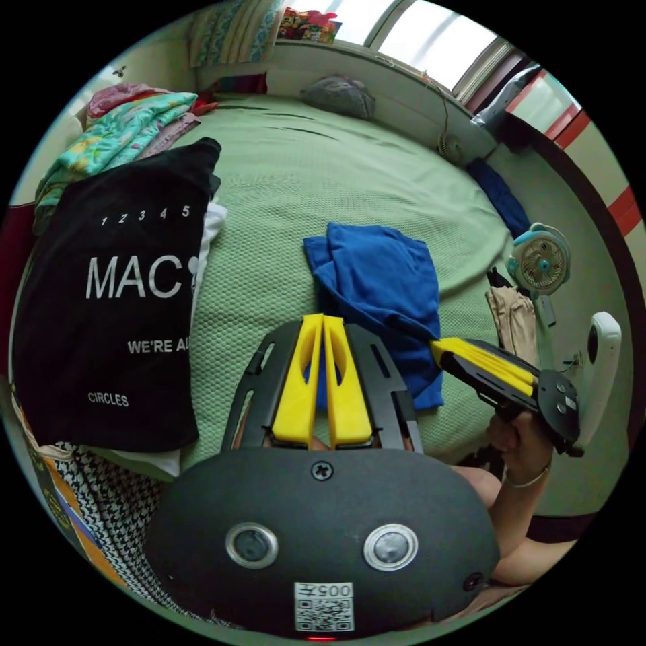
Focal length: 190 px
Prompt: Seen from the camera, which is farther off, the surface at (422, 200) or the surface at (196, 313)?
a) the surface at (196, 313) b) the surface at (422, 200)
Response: b

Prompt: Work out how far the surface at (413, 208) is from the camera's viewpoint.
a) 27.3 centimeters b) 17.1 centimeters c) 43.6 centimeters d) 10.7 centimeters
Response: c

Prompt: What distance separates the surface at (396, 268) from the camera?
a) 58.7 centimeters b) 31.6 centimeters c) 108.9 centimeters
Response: b

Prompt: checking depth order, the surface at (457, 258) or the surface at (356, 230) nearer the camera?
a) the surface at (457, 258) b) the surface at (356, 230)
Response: b

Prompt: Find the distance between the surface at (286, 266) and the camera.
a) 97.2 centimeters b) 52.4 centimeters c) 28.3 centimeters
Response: c

